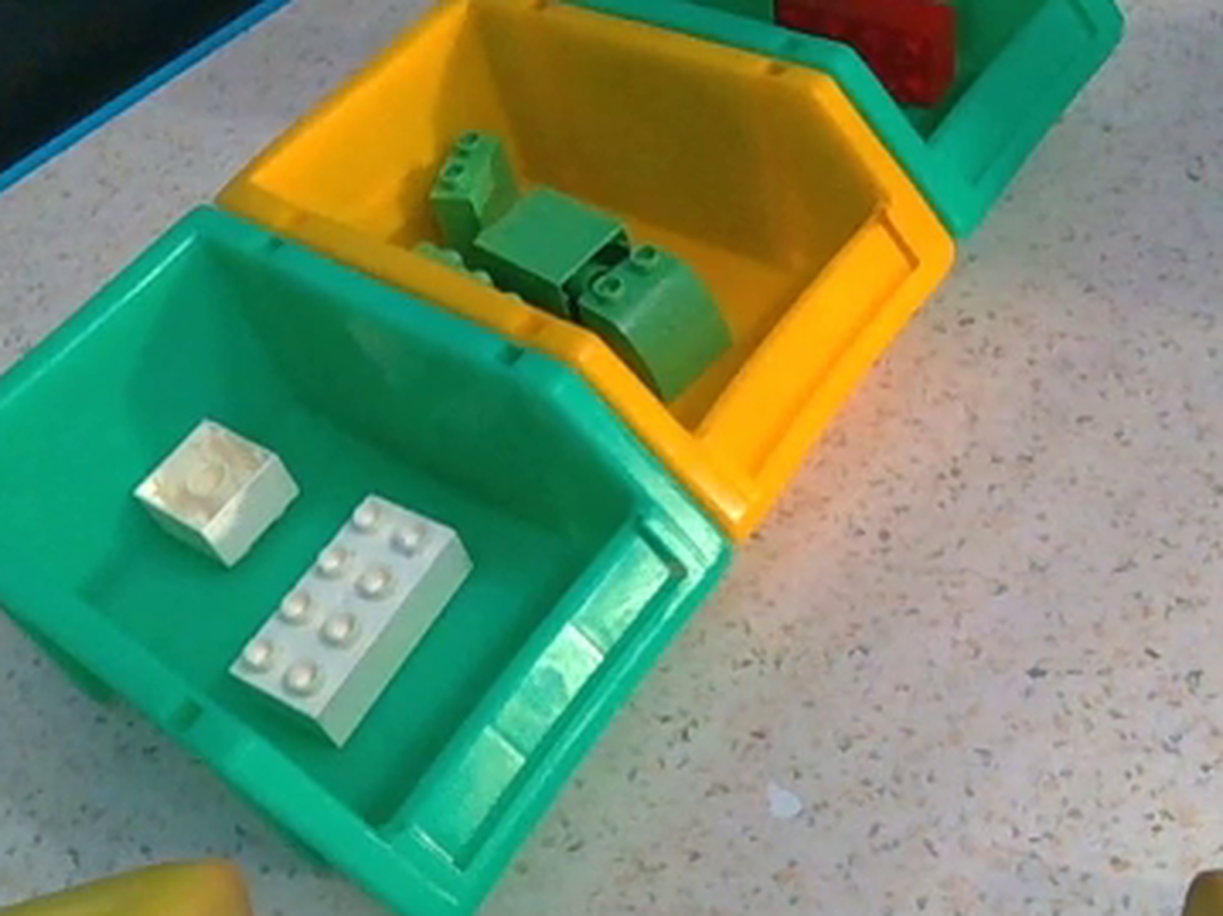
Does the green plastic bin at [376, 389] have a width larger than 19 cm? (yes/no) no
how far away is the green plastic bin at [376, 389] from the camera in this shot 39.3 cm
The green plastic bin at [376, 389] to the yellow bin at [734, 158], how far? 13.1 cm
